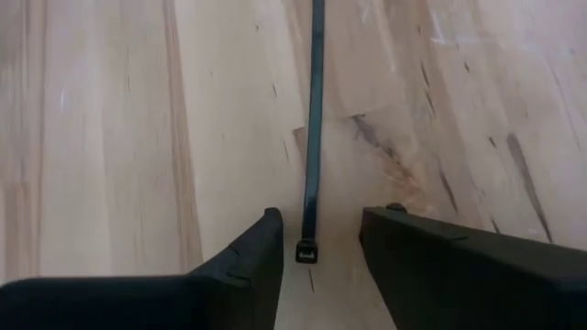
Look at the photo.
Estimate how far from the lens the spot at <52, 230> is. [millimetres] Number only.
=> 113
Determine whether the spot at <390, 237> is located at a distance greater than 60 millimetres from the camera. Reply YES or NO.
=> YES
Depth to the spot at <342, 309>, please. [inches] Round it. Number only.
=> 4
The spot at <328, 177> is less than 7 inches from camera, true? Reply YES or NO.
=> YES
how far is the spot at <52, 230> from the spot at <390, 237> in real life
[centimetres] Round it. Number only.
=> 12
